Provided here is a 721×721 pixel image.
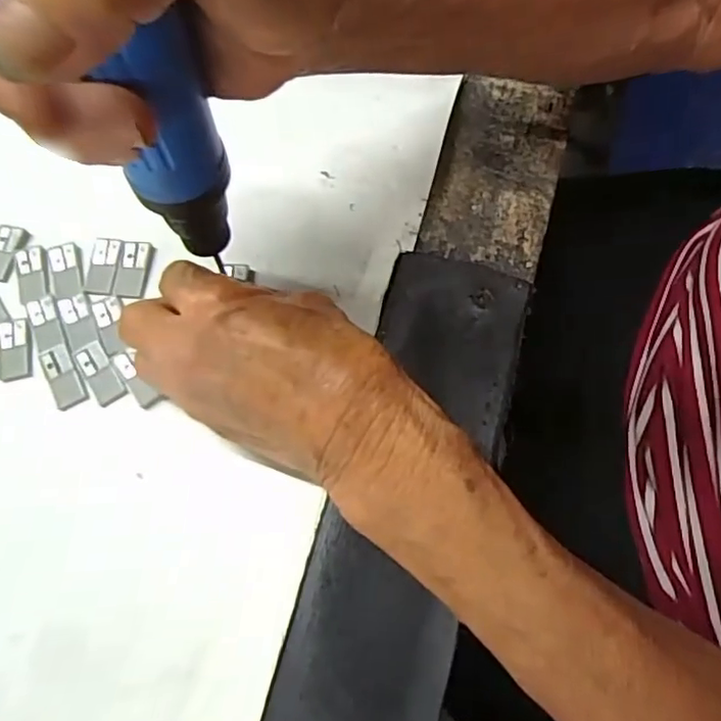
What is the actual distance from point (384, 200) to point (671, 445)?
0.563 ft

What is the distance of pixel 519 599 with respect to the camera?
18.0cm

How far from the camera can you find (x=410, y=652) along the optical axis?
20.4 centimetres

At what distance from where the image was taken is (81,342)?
0.855 ft

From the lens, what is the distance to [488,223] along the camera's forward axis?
28.1 centimetres

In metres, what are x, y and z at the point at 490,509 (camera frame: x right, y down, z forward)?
(0.039, 0.045, 0.180)

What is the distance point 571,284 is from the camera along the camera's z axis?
1.863ft

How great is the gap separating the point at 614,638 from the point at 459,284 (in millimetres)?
144

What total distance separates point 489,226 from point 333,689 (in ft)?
0.669

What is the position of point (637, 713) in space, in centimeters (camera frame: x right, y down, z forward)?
(7.8, 10.0, 16.9)

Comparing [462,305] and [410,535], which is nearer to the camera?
[410,535]

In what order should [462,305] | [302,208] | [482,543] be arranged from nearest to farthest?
[482,543] < [462,305] < [302,208]

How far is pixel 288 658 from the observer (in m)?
0.205

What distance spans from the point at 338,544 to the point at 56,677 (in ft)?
0.374

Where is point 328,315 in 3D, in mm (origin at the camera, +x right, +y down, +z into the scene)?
(-11, -16, 204)

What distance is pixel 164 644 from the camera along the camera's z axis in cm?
21.9

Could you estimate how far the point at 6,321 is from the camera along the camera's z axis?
0.881 ft

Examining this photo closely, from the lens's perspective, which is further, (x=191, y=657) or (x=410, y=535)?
(x=191, y=657)

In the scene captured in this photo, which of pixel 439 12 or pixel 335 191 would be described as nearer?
pixel 439 12

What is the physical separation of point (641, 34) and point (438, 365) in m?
0.164

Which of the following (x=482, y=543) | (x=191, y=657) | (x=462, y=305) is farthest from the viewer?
(x=462, y=305)

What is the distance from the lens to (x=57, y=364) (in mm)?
257

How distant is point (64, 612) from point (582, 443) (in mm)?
463
